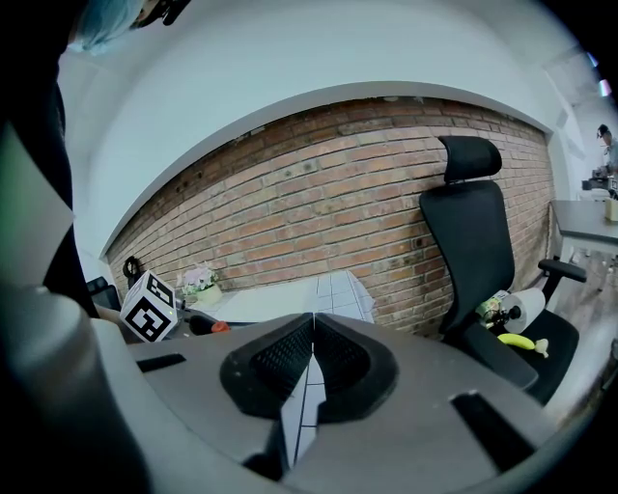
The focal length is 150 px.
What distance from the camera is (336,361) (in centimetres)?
6.9

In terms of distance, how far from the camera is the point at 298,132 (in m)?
0.519

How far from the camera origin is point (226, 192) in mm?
601

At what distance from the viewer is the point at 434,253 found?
549 millimetres

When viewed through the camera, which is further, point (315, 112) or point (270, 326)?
point (315, 112)

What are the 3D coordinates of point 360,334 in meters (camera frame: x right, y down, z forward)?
(0.025, 0.046, 0.065)

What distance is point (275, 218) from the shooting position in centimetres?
59.9

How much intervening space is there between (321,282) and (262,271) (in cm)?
28.4

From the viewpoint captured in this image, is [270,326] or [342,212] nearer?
[270,326]

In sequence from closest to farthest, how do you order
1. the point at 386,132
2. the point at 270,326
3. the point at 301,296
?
the point at 270,326 → the point at 301,296 → the point at 386,132

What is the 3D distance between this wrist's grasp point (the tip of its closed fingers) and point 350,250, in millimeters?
512

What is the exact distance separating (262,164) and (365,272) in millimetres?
642

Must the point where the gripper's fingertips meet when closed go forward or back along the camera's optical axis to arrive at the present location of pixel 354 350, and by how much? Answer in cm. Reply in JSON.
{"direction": "back", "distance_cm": 4.9}

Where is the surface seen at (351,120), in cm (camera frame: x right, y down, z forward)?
(16.6, -51.0, 48.4)

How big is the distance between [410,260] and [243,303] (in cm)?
66.1

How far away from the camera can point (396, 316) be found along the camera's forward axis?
2.069 ft

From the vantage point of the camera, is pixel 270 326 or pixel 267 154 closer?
pixel 270 326

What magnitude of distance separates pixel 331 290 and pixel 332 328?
0.412 m

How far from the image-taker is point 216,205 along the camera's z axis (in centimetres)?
62.0

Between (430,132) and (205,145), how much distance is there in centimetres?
98.3

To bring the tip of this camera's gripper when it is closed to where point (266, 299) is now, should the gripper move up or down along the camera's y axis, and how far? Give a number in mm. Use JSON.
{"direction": "down", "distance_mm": 95}

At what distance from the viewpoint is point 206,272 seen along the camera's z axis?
56.4cm

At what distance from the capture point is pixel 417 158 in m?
0.483

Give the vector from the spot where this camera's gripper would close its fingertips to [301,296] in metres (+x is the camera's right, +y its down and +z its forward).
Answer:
(-0.016, 0.071, 0.223)

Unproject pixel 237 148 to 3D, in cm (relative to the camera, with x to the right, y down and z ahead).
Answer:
(-34.2, -43.9, 55.6)

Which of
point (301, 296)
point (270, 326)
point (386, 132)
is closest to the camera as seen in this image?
point (270, 326)

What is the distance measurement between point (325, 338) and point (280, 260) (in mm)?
570
